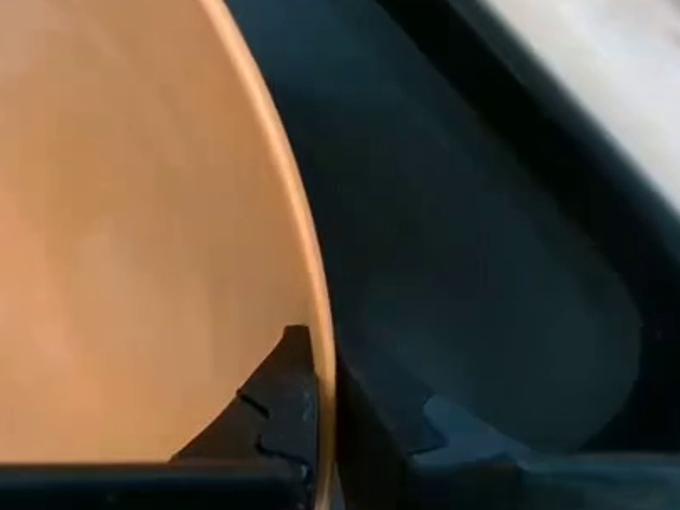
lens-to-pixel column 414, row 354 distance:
0.22m
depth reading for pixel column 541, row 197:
0.21m
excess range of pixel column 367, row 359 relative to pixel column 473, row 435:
0.02m
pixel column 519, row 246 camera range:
0.22m
